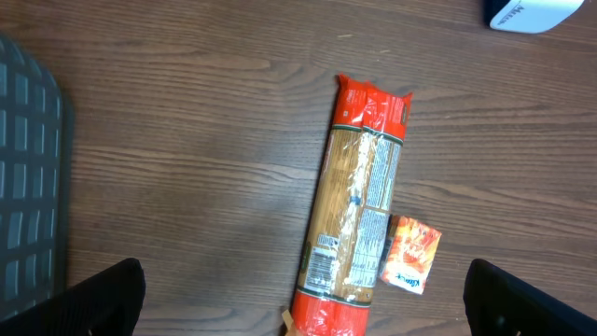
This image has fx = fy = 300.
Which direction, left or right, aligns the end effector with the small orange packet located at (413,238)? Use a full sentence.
To grasp the small orange packet located at (413,238), the jaws have to slide right.

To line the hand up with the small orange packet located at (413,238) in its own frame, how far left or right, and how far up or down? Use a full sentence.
Aligning the claw with the small orange packet located at (413,238) in the tool frame takes 12.5 cm right and 14.3 cm down.

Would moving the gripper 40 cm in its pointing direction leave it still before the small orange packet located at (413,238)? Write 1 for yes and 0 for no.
0

